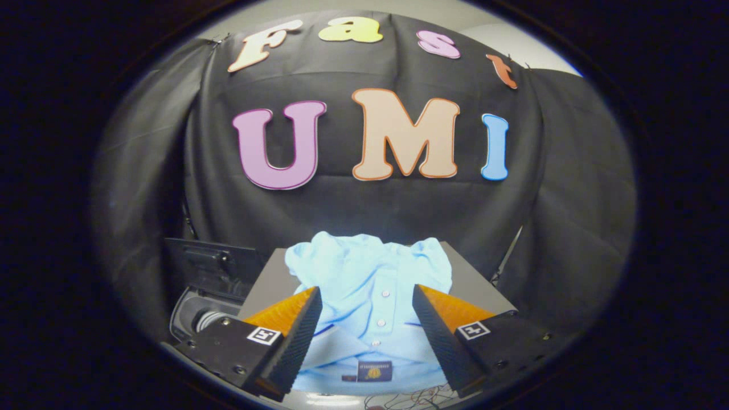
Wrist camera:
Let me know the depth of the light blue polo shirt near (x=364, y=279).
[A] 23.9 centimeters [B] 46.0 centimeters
A
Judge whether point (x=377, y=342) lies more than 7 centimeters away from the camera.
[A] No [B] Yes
B
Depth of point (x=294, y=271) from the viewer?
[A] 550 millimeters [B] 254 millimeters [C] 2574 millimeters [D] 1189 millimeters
B
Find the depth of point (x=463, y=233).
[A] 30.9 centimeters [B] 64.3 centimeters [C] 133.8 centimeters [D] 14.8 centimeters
B
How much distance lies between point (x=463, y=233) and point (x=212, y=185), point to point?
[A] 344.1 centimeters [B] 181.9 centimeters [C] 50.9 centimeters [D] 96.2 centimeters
D
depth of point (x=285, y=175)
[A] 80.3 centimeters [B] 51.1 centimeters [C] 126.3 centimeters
B
